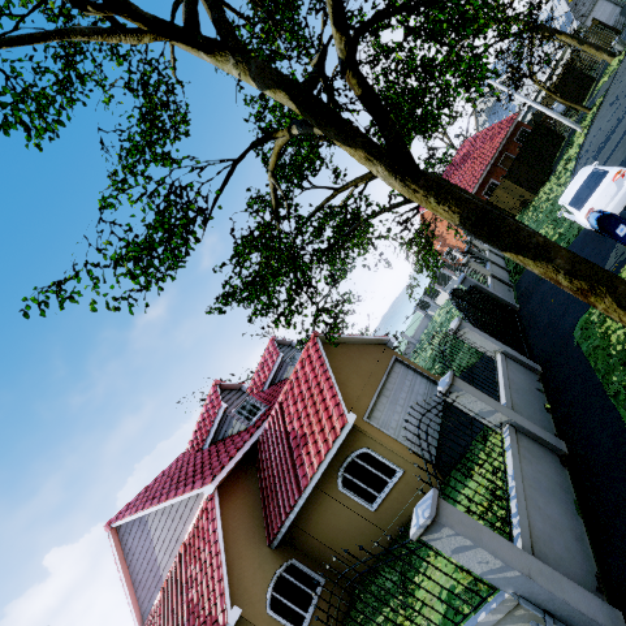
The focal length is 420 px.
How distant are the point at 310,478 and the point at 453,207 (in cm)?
975

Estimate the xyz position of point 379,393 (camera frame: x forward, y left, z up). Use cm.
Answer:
(1463, -244, -290)

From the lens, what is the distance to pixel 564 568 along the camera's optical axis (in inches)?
185

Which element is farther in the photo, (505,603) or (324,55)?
(324,55)

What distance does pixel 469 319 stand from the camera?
11.6m

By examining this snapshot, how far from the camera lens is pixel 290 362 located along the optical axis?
24.7m

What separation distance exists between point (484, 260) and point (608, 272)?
55.1 ft

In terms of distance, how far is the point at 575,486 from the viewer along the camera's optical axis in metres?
6.21

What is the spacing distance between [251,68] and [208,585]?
1472cm

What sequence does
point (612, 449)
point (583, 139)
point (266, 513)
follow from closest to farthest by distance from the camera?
point (612, 449), point (266, 513), point (583, 139)

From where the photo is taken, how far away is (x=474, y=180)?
109ft

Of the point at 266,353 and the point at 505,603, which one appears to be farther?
the point at 266,353

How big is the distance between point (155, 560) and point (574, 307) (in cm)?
1897

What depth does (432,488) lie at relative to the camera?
4.69 m

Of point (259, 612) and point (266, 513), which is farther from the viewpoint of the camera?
point (266, 513)

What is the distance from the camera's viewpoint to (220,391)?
66.8 ft

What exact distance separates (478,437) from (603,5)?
153ft

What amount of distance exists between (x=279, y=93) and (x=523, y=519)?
284 inches

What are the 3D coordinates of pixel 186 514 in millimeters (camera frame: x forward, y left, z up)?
(16608, 4818, -7898)

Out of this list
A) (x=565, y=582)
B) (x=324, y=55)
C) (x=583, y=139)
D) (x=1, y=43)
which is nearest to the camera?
(x=565, y=582)

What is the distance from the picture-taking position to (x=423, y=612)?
27.8 ft

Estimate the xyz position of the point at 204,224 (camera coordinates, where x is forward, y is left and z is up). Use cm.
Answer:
(906, 221, 184)

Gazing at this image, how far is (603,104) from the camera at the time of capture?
76.1 ft
